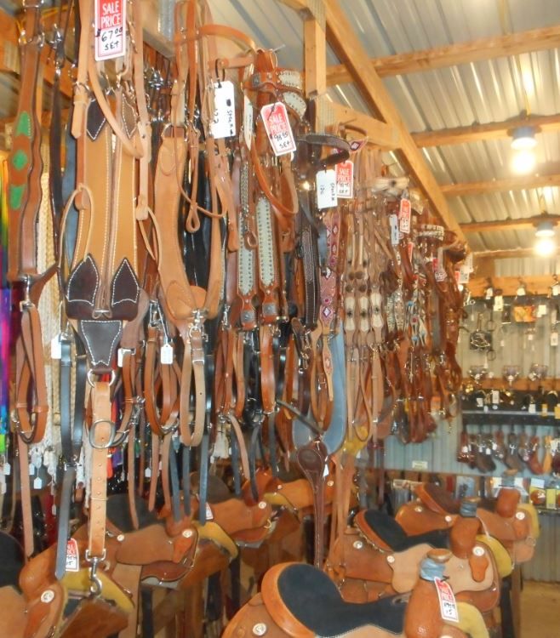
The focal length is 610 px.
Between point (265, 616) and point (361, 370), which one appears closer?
point (265, 616)

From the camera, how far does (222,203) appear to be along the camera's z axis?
189 cm

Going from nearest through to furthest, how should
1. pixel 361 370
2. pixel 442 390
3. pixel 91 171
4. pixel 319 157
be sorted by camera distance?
pixel 91 171 < pixel 319 157 < pixel 361 370 < pixel 442 390

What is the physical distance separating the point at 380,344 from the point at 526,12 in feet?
6.61

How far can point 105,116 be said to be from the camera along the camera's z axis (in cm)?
149

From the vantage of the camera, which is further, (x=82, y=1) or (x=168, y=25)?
(x=168, y=25)

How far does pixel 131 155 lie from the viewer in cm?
155

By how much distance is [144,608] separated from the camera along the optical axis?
7.44 feet

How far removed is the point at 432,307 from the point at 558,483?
228 cm

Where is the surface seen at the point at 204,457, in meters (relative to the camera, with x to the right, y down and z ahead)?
(-0.24, 0.43, 1.92)

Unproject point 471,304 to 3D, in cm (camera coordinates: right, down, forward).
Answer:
(216, -17, 691)

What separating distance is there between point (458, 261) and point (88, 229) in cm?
444

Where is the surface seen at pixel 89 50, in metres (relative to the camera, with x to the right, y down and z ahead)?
(-0.47, -0.67, 1.52)

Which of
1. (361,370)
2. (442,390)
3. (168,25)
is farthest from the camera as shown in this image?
(442,390)

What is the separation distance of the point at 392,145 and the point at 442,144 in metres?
0.96

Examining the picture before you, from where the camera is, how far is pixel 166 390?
1.85 m

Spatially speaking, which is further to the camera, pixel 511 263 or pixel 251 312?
pixel 511 263

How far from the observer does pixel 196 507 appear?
2.55 metres

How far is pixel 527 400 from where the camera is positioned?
20.1 feet

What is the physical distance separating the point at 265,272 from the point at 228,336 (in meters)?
0.25

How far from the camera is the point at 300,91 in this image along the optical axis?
2.33 meters

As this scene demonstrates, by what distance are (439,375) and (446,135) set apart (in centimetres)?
193

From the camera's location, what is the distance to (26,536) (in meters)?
1.56
